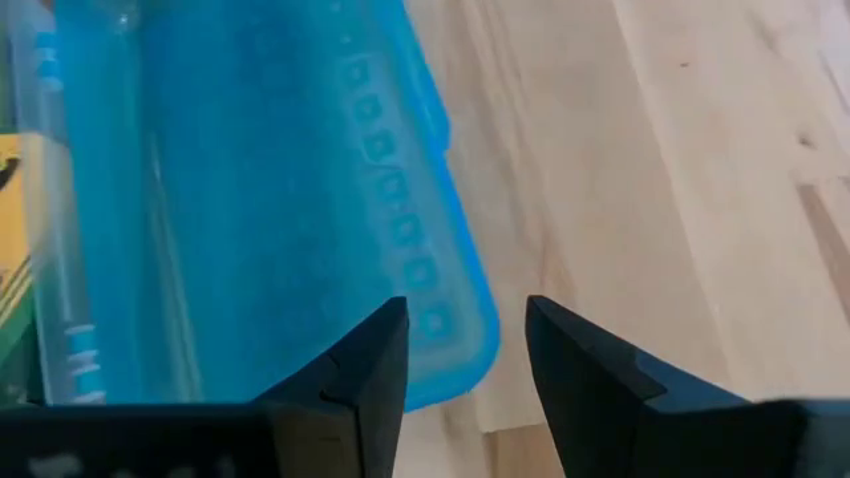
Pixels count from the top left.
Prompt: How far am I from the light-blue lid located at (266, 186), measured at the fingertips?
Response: 11.5 cm

